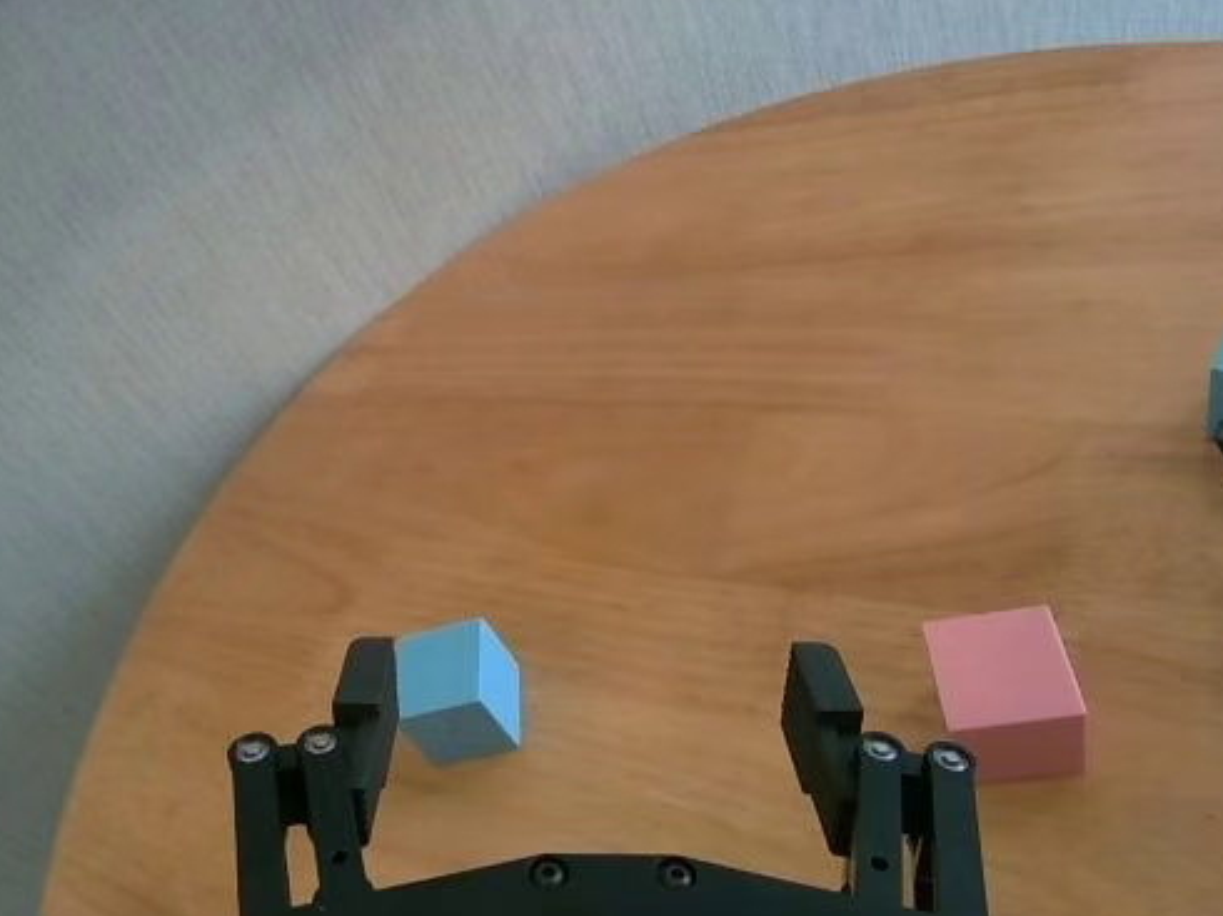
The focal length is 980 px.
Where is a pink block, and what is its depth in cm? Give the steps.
Position in the image: (999, 662)
Endpoints: (993, 612), (1026, 778)
Span in the image = sqrt((1026 - 993)^2 + (778 - 612)^2) = 169 px
True span ≈ 4.1 cm
Depth = focal length * true span / span in the image = 980 * 4.1 / 169 = 23.8 cm
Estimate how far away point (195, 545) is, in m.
0.440
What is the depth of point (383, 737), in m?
0.156
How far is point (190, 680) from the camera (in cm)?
38.2
